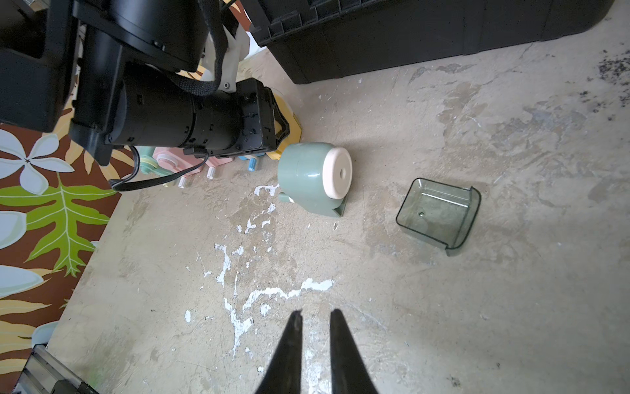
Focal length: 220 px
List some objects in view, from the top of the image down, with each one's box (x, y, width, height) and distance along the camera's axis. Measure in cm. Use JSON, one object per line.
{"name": "black plastic crate", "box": [241, 0, 373, 84], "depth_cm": 32.2}
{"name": "transparent green plastic tray", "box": [396, 178, 85, 78], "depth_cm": 21.9}

